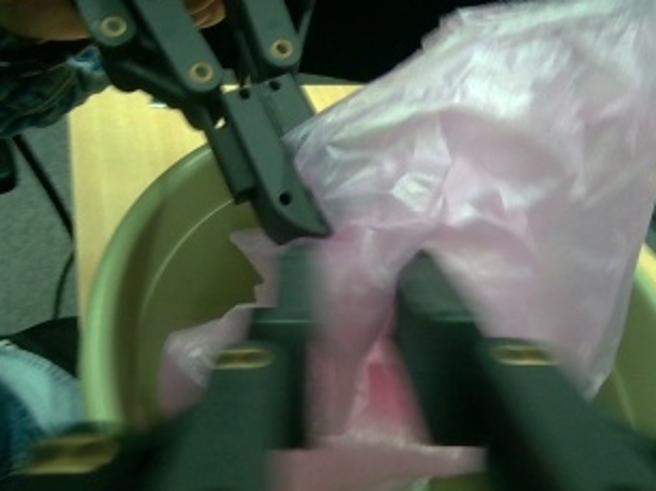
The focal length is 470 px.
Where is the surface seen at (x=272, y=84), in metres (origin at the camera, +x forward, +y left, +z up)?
(0.130, 0.016, 0.045)

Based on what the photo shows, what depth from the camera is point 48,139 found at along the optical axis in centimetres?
126.9

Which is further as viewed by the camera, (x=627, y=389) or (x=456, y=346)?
(x=627, y=389)

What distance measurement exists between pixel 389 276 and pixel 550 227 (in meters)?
0.043

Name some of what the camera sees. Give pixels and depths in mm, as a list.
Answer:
- bin [139, 270]: 160 mm

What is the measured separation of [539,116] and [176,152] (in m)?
0.413

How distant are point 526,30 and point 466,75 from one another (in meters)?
0.019

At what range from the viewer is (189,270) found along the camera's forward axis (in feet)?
0.654

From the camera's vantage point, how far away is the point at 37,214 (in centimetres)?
112.5

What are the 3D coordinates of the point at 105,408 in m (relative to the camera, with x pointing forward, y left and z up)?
(0.110, 0.054, -0.040)

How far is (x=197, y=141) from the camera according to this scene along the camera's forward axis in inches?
18.74

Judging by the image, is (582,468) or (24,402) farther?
(24,402)

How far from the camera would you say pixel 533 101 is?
104 mm

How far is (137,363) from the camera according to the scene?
0.158m

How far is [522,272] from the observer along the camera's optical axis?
109 millimetres

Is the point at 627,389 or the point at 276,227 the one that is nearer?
the point at 276,227

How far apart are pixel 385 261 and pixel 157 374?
0.392 feet

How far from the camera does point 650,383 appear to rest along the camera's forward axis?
0.183m
